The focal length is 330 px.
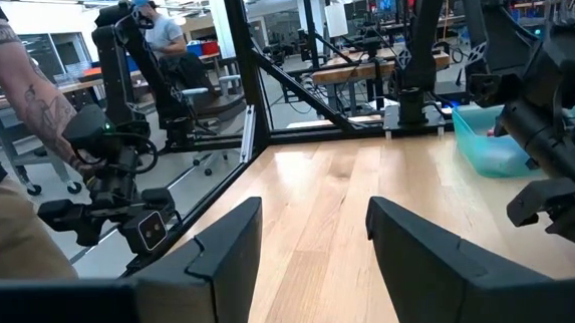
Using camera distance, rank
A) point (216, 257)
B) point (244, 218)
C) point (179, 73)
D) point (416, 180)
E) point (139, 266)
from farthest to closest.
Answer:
point (179, 73)
point (416, 180)
point (139, 266)
point (244, 218)
point (216, 257)

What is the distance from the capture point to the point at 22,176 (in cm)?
337.7

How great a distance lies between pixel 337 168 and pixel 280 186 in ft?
0.383

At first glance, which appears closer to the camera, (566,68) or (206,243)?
(206,243)

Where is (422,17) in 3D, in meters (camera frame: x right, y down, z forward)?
(0.245, -0.261, 0.579)

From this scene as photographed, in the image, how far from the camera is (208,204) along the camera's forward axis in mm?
578

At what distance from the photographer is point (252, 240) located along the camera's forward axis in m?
0.087

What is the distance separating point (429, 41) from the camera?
0.606 meters

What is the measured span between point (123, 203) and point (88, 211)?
52mm

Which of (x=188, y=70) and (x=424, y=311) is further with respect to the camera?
(x=188, y=70)

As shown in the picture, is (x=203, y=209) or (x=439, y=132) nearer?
(x=203, y=209)

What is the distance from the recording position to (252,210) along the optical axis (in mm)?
92

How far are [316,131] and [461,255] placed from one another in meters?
0.743

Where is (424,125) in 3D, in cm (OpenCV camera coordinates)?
(29.4, -7.6, 69.2)

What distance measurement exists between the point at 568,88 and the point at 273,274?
357mm

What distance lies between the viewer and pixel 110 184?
0.472 m

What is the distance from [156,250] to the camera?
0.452 m

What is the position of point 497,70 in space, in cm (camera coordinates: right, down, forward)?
(25.4, -11.0, 38.8)

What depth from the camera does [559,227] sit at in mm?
300

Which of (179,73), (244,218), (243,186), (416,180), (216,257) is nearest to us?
(216,257)

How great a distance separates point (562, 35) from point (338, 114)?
1.546 ft

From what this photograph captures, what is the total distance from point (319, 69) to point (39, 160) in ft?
9.752

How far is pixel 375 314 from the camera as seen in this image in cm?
29.7
